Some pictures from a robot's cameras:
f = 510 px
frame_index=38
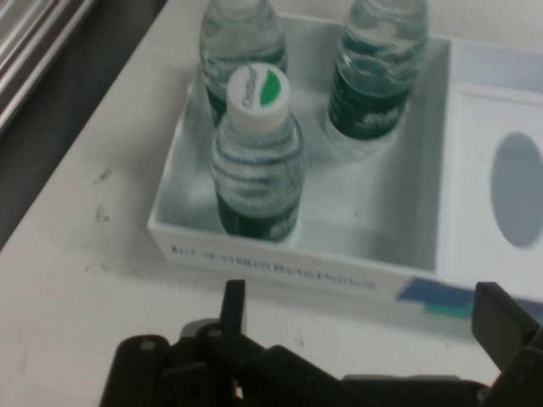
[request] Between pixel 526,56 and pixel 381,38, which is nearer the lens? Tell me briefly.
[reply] The closer one is pixel 381,38.
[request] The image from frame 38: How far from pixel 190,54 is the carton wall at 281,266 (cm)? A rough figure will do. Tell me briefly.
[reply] approx 24cm
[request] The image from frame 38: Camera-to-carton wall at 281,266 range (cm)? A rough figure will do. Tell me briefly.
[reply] Its depth is about 36cm.
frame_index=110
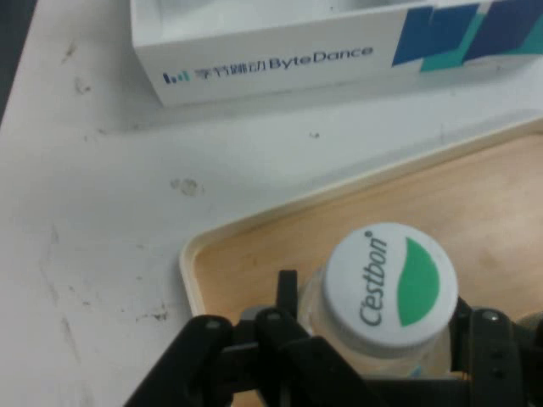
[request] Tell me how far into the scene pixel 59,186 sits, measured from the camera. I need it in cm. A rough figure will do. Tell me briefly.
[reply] Close to 39cm.
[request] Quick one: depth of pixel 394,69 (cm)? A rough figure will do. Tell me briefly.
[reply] Depth: 39cm.
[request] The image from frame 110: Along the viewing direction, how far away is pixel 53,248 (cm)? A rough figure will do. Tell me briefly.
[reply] Maybe 37cm.
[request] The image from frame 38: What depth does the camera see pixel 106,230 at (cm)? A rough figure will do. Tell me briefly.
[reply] It's 42cm away.
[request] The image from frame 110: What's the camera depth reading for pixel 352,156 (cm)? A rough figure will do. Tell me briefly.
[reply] It's 38cm away.
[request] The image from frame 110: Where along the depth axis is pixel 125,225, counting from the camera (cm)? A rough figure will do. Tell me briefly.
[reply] Roughly 38cm.
